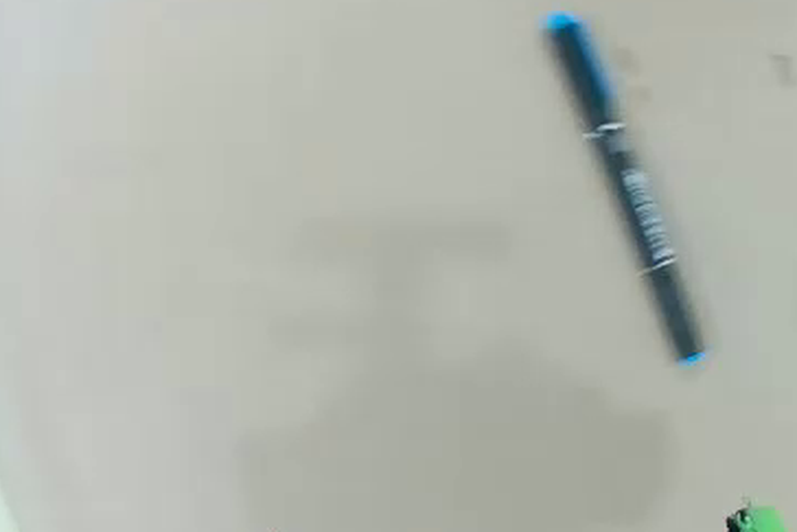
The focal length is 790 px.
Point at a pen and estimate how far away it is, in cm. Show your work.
Position in the image: (572, 44)
Edges: (557, 13), (699, 359)
Size in the image = √((699 - 557)² + (359 - 13)²) = 374 px
True size ≈ 13.2 cm
Depth = focal length · true size / size in the image = 790 · 13.2 / 374 = 27.9 cm
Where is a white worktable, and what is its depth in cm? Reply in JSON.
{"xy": [294, 279], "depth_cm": 29.4}
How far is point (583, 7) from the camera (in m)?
0.273
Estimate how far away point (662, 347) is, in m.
0.277
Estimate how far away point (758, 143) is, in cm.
26.8
